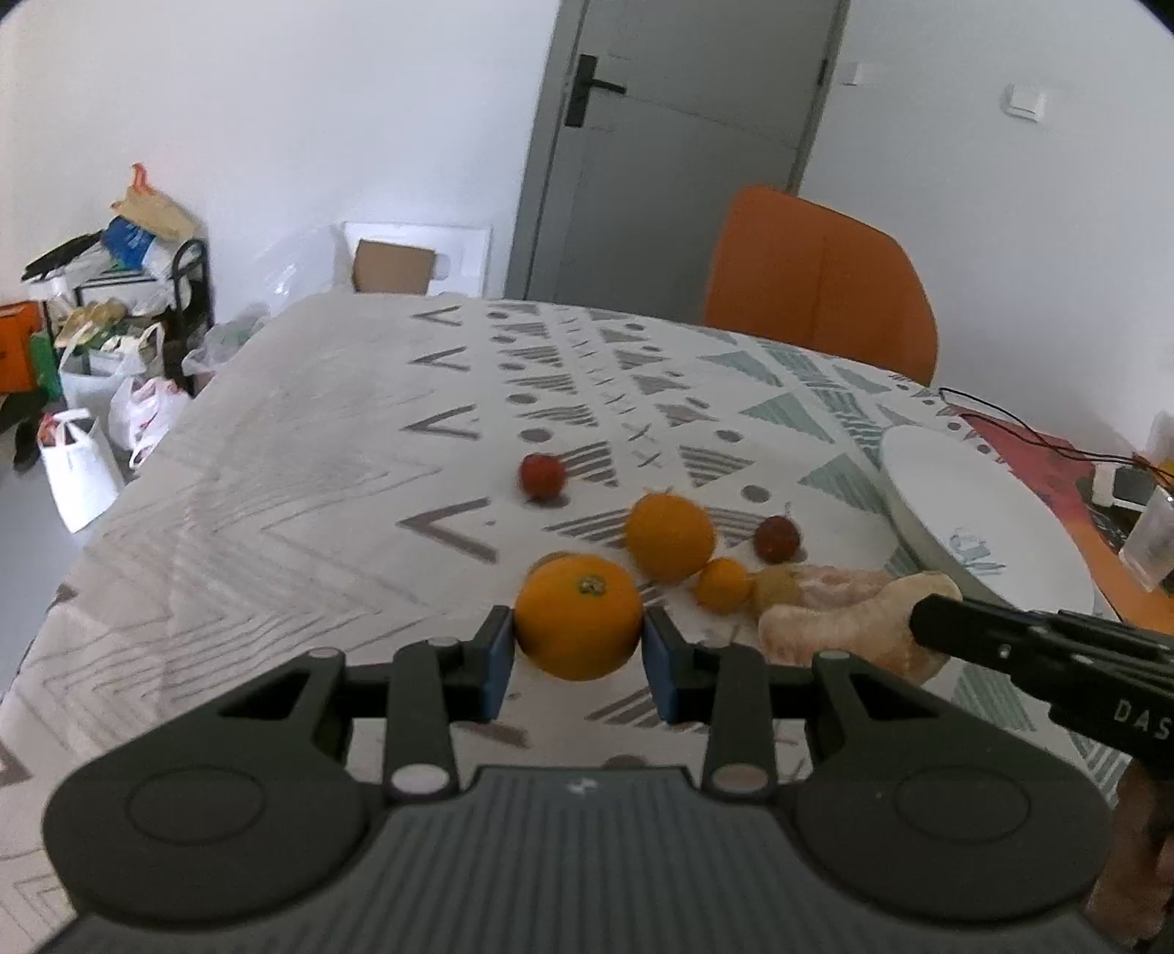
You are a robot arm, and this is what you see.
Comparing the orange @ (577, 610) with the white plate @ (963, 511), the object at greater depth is the white plate.
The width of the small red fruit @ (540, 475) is 22 millimeters.
